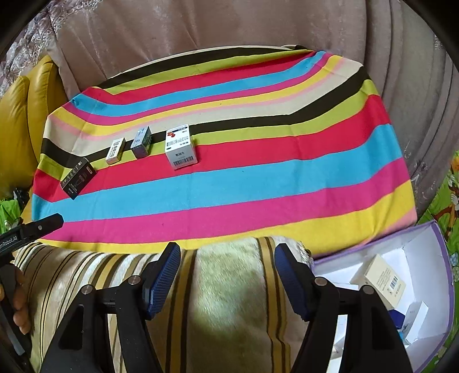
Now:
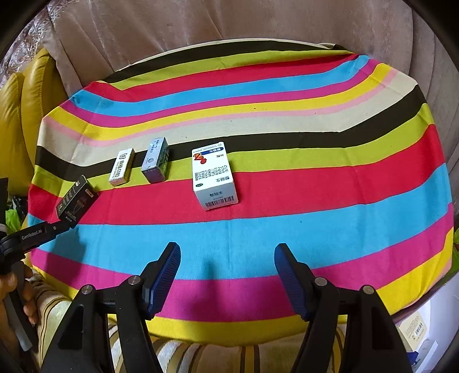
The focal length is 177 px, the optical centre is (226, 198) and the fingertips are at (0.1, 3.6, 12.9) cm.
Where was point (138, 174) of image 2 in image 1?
[128, 154]
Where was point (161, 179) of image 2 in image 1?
[145, 155]
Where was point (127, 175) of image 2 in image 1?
[119, 156]
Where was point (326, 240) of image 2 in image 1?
[264, 183]
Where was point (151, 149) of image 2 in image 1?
[138, 134]
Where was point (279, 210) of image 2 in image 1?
[227, 165]
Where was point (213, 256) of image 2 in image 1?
[177, 196]
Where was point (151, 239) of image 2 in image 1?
[135, 192]
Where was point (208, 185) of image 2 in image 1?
[174, 148]
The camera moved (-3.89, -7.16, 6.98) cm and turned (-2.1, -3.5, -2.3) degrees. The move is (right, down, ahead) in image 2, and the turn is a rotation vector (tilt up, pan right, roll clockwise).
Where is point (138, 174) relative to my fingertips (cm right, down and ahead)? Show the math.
Match in image 1: (128, 154)
Lens distortion: too large to triangulate
Depth by eye ≈ 25.8 cm
Right of the camera ≈ -14.0 cm
Down from the camera ≈ -3.7 cm
Offset = (right, down, depth) - fingertips = (-14.0, -3.7, 25.8) - (0.1, 3.6, 12.9) = (-14.1, -7.3, 12.9) cm
Would closing now pinch that exact spot? no
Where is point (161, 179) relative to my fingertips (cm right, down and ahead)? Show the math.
Match in image 1: (145, 155)
Lens distortion: too large to triangulate
Depth by eye ≈ 23.6 cm
Right of the camera ≈ -9.0 cm
Down from the camera ≈ -2.6 cm
Offset = (right, down, depth) - fingertips = (-9.0, -2.6, 23.6) - (0.1, 3.6, 12.9) = (-9.1, -6.2, 10.7) cm
Would closing now pinch that exact spot? no
